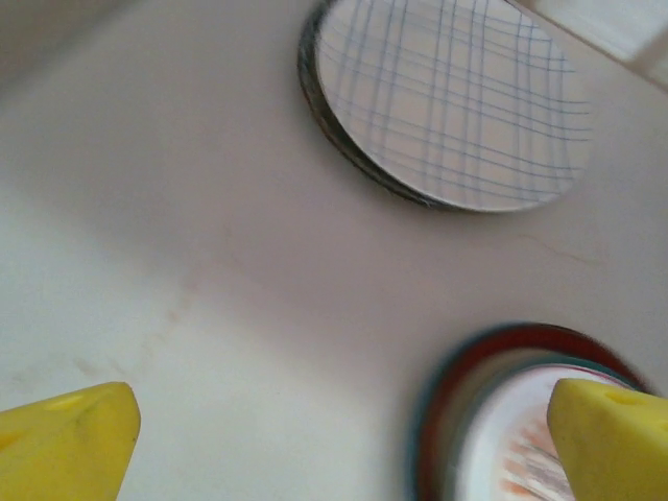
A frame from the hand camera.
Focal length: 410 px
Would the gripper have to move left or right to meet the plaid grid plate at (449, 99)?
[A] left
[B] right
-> B
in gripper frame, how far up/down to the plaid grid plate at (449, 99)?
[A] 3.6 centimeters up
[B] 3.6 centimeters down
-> A
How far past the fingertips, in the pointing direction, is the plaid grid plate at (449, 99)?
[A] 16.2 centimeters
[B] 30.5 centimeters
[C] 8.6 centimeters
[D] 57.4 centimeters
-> B
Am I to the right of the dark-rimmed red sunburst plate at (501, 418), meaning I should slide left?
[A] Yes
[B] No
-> B
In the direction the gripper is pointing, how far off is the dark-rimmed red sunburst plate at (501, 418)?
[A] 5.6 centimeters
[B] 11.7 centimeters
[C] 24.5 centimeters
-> B
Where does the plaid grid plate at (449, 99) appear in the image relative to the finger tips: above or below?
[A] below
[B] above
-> B
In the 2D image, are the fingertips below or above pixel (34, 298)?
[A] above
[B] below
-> B
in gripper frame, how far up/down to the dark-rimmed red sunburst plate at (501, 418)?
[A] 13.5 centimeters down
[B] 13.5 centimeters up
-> A
